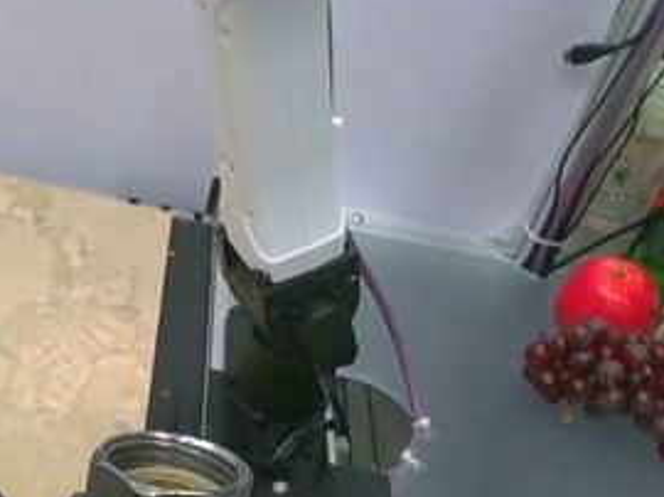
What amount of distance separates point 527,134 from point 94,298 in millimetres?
408

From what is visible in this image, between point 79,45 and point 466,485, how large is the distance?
0.47 meters

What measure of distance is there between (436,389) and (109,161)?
36.3 centimetres

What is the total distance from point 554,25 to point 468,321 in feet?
0.81

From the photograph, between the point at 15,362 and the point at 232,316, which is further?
the point at 232,316

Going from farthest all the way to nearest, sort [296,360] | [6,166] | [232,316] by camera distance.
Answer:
[6,166], [232,316], [296,360]

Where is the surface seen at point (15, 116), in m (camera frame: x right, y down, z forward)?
(-0.278, -0.116, 0.835)

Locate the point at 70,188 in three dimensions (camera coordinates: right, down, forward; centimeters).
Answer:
(-24.2, -5.6, 87.7)

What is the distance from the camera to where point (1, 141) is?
84.6 cm

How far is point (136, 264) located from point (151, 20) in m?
0.20

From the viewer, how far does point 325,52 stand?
460mm

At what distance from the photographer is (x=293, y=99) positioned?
470mm

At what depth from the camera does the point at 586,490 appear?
2.200ft

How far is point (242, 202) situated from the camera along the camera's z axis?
51.1 cm

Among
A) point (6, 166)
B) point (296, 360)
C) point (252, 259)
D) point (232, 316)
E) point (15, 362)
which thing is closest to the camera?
point (252, 259)

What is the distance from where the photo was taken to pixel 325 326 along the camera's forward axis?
0.55 m

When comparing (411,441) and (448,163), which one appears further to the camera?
(448,163)

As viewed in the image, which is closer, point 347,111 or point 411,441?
point 411,441

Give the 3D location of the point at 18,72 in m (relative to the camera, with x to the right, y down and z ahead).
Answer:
(-0.268, -0.150, 0.815)

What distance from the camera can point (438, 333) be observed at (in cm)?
78.4

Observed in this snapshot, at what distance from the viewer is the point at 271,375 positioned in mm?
603

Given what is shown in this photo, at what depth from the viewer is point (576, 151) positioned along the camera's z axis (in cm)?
86.2

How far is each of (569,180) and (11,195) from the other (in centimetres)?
47.9
